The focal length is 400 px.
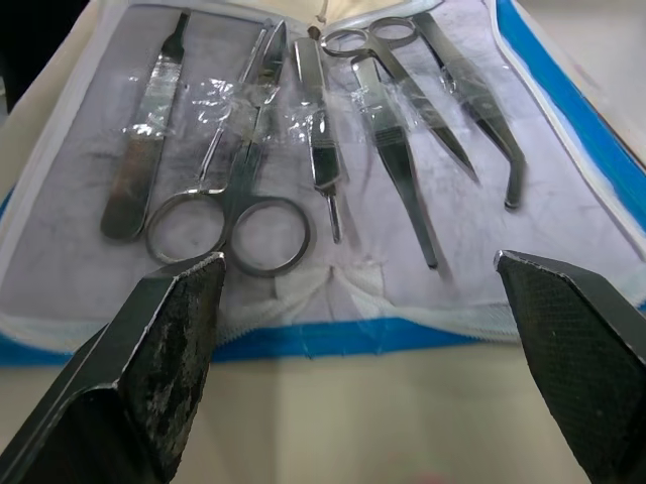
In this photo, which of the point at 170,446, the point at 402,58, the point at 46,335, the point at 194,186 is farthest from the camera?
the point at 402,58

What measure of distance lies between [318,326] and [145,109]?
0.336 ft

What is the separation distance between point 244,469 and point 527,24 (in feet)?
0.69

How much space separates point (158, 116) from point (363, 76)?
0.08 meters

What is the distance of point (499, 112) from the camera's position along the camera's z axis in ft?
0.48

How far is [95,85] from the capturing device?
148mm

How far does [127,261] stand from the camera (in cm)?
10.6

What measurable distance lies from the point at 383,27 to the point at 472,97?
0.06 meters

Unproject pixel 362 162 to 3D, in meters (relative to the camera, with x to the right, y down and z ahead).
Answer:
(0.012, -0.025, 0.132)

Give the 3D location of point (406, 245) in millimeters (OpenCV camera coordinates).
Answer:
(23, 2, 113)

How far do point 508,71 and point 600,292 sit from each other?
0.12m

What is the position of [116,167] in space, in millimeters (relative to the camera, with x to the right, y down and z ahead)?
(-67, -23, 126)

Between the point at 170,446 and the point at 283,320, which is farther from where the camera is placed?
the point at 283,320

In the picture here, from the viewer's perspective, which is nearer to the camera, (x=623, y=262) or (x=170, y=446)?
(x=170, y=446)

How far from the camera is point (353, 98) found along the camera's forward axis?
6.02 inches

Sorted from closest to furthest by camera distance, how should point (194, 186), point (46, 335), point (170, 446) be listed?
1. point (170, 446)
2. point (46, 335)
3. point (194, 186)

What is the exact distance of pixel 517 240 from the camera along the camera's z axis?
0.12 meters

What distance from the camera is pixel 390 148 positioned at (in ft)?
0.44

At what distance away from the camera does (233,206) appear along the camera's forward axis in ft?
0.39

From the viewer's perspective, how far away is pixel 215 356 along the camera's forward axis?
0.321 ft

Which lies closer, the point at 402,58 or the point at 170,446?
the point at 170,446

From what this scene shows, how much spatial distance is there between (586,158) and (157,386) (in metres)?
0.15

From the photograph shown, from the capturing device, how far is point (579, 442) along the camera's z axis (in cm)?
7.1
